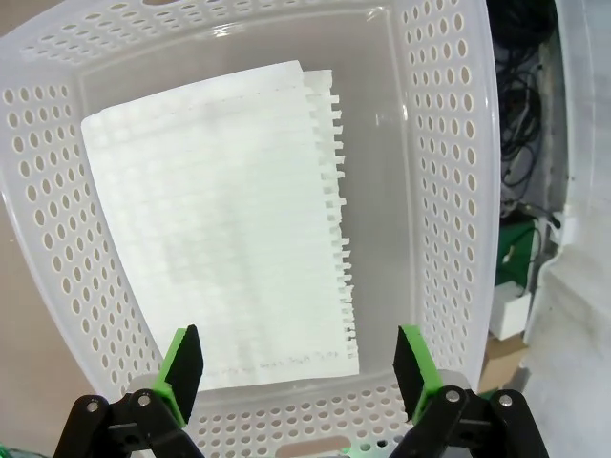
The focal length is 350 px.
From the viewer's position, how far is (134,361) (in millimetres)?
192

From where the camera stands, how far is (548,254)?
1.182m

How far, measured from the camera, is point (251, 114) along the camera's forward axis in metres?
0.177

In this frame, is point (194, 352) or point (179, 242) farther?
point (179, 242)

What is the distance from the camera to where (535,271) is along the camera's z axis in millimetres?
1203

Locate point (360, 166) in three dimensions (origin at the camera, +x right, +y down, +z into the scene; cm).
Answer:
(3.1, -4.0, 19.6)

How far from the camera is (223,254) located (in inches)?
8.09

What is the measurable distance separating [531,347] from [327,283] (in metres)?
1.689

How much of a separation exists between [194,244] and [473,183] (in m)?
0.156

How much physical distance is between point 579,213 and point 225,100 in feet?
4.623

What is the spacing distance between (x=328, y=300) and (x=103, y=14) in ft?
0.672

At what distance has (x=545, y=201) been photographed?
1226mm

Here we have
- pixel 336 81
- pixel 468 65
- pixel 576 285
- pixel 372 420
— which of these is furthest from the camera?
pixel 576 285

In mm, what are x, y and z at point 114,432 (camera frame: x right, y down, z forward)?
(-56, 57, 79)

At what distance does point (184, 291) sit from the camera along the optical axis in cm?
21.2

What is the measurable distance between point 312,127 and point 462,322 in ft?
0.447

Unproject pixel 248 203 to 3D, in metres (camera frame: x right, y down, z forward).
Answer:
(-0.032, -0.019, 0.196)

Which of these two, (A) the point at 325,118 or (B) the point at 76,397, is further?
(B) the point at 76,397

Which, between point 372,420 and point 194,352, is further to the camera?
point 372,420

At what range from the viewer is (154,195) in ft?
0.612

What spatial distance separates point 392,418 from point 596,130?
4.213ft

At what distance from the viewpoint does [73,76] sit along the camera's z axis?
15.2 cm

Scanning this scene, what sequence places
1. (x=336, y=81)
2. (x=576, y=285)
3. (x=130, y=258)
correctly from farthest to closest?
1. (x=576, y=285)
2. (x=130, y=258)
3. (x=336, y=81)
